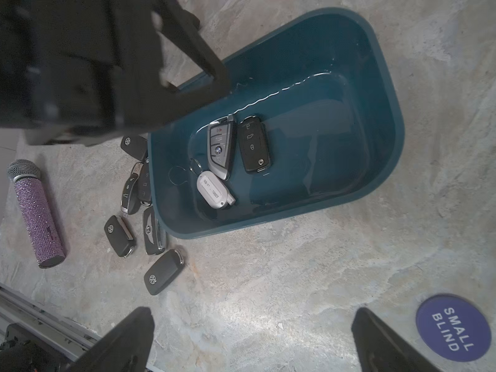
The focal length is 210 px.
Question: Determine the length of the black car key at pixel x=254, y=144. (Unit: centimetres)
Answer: Around 6.6 cm.

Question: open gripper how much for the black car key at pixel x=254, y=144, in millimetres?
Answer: Around 34 mm.

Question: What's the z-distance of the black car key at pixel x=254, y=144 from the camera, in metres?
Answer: Around 0.251 m.

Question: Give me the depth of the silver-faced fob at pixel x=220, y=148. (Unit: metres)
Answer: Around 0.273 m.

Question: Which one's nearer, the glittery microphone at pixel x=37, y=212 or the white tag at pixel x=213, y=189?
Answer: The white tag.

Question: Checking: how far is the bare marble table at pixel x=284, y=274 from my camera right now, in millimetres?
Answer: Around 238 mm.

